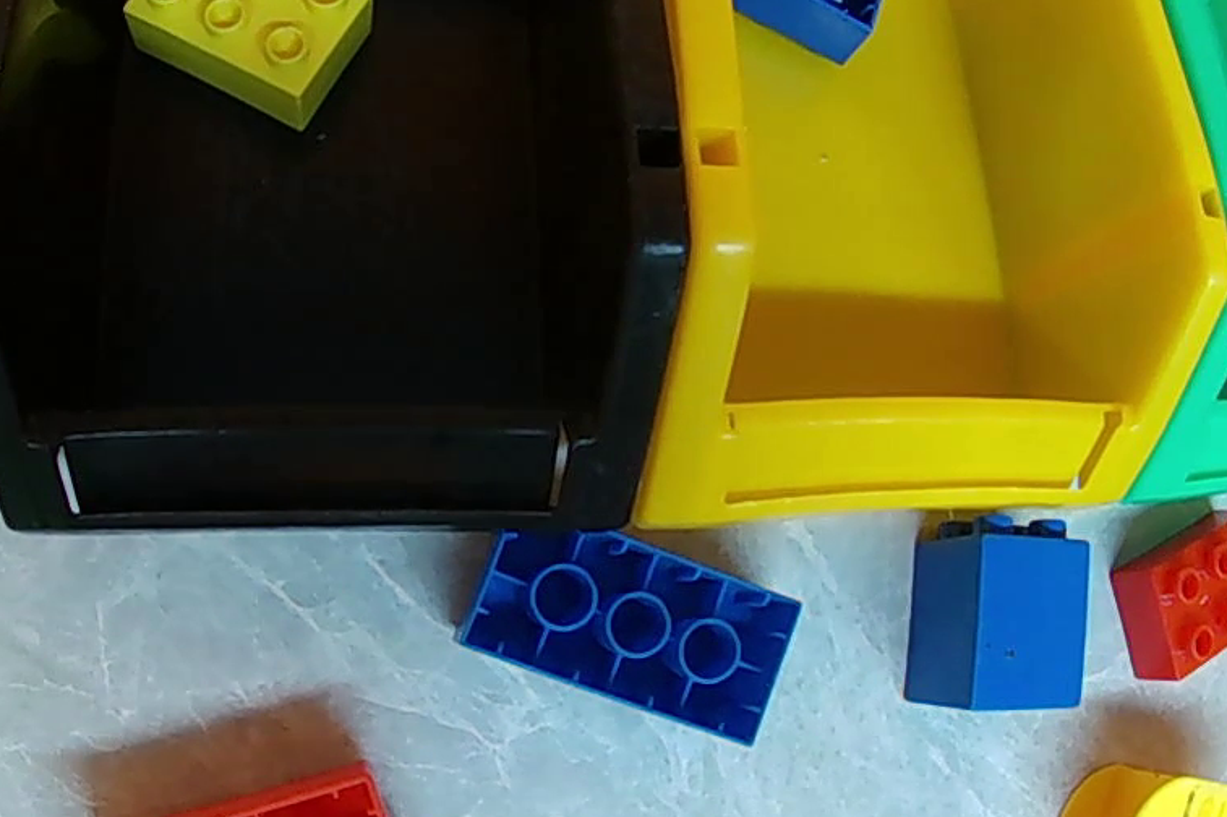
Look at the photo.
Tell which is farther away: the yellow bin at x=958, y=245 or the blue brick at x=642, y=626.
the yellow bin
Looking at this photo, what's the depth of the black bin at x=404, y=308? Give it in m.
0.237 m
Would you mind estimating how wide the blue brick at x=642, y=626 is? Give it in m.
0.031 m
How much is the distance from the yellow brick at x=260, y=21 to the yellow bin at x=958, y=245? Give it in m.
0.178 m
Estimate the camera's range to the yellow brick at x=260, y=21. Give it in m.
0.227 m
